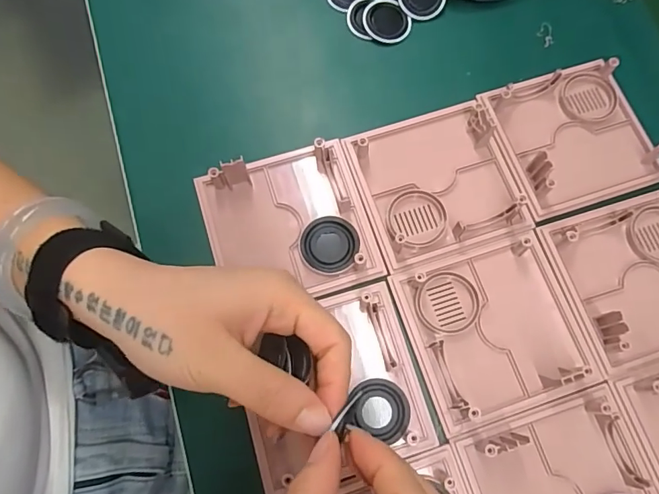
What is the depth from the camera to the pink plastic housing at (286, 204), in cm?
32.3
